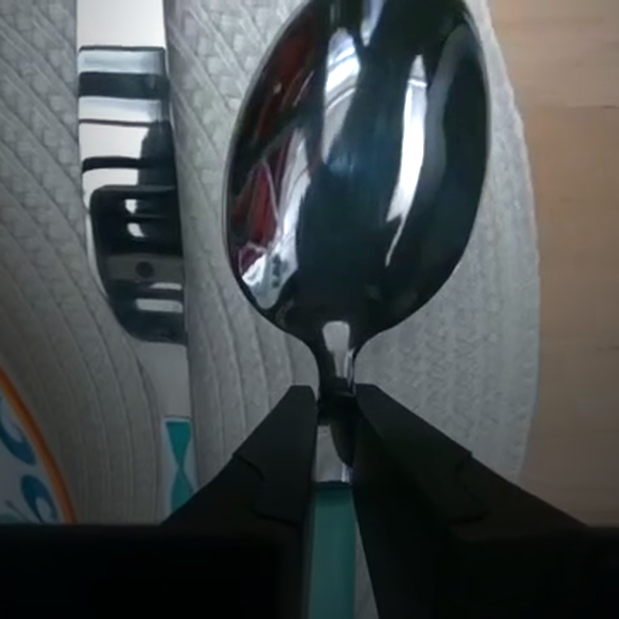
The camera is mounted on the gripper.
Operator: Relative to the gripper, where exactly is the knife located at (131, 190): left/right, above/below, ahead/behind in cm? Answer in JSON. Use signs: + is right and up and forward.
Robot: {"right_cm": -3.6, "up_cm": 4.2, "forward_cm": 0.4}
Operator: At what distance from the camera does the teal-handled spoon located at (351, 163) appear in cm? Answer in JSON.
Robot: {"result_cm": 8.3}
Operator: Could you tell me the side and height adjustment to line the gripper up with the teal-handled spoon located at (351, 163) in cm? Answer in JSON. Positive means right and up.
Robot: {"right_cm": 0.1, "up_cm": 4.8}
